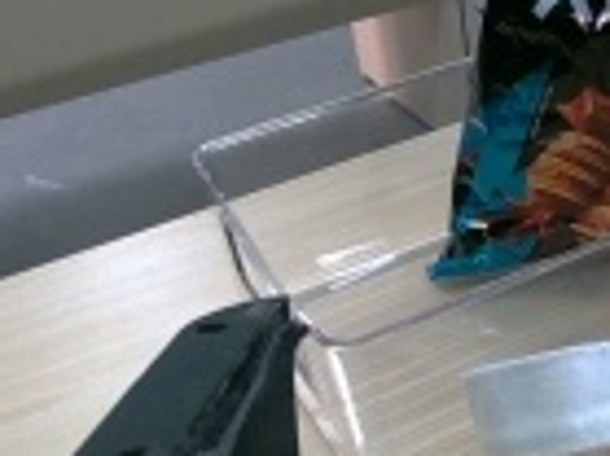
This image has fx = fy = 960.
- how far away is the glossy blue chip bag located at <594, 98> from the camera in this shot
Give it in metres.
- 0.330 m
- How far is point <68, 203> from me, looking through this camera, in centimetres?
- 207.1 cm
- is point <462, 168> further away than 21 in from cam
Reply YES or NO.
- NO
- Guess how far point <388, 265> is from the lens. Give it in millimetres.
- 426 mm
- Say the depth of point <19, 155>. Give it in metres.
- 2.325 m
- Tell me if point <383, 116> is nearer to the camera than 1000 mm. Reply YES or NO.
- YES
